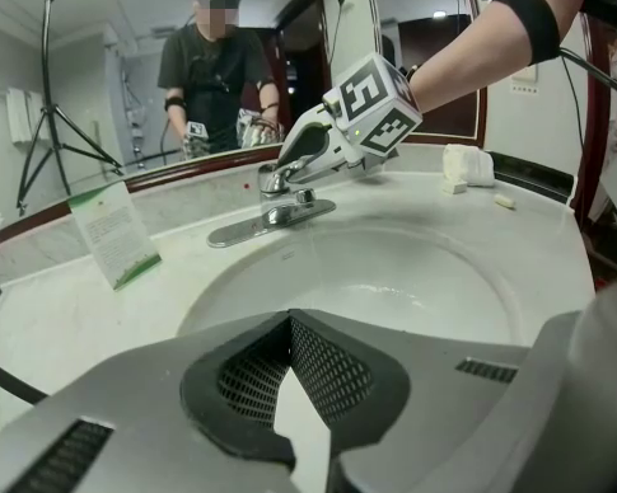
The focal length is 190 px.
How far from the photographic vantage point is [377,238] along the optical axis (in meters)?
0.374

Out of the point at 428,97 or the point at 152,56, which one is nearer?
the point at 428,97

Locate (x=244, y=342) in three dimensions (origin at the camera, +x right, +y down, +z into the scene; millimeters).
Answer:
(-27, 43, 79)

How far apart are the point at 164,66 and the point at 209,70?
22.7 cm

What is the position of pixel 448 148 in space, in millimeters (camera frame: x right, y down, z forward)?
(468, -301, 510)

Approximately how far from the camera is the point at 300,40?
45.69 inches

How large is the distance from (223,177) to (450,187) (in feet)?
1.855

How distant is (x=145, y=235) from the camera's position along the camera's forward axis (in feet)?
0.799

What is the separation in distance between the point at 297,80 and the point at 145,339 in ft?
6.999

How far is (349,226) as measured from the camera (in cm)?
36.7

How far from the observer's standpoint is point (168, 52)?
47.2 cm

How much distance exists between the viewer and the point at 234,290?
0.273 m

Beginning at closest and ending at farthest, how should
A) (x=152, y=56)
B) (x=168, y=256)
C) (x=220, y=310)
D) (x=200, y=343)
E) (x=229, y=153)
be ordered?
1. (x=200, y=343)
2. (x=220, y=310)
3. (x=168, y=256)
4. (x=229, y=153)
5. (x=152, y=56)

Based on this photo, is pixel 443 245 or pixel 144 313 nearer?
pixel 144 313

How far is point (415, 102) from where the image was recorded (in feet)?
0.530

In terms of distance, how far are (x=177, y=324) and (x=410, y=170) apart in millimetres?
734

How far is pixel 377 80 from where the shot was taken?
138mm

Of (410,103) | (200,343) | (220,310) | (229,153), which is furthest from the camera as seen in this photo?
(229,153)

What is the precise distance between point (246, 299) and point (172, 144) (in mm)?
2226

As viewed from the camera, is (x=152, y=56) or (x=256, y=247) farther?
(x=152, y=56)

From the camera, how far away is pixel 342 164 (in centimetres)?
23.4

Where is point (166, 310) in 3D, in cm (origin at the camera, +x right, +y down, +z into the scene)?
(-16.8, 8.4, 19.4)

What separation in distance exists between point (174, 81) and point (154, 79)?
4.425ft
